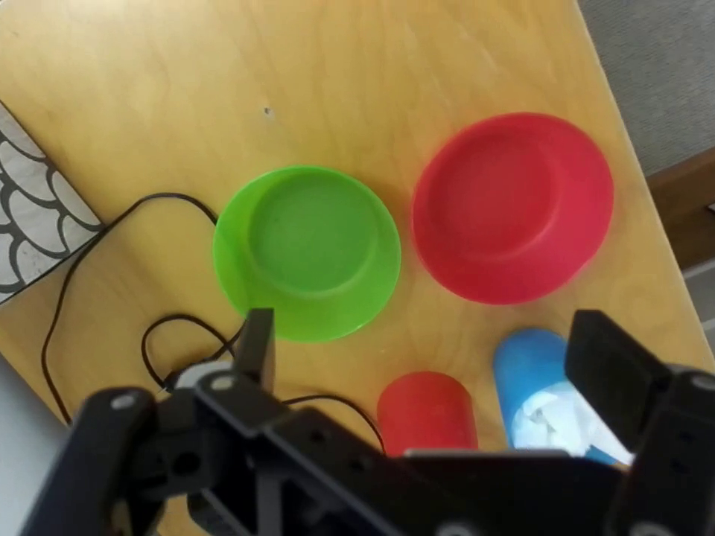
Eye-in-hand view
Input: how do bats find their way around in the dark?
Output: Many bats use echolocation, making calls and listening for the echoes.
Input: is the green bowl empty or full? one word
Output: Empty
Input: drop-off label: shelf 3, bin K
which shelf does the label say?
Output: Shelf 3
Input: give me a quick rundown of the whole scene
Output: A wooden table is seen from above with a green bowl and a pinkish-red bowl side by side. Below them are a red cup-like object and a blue one with something white at it, partly behind black gripper parts. A black cable and a box with a scalloped black-and-white pattern are on the left.
Input: What's the distance from my viewpoint to the green bowl at (307,253)?
Output: 38.8 cm
Input: Which lies at a shorter distance from the camera: the spot at pixel (310,108) or the spot at pixel (200,485)?
Output: the spot at pixel (200,485)
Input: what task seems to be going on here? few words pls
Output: Tabletop pick-and-place, by the look of it
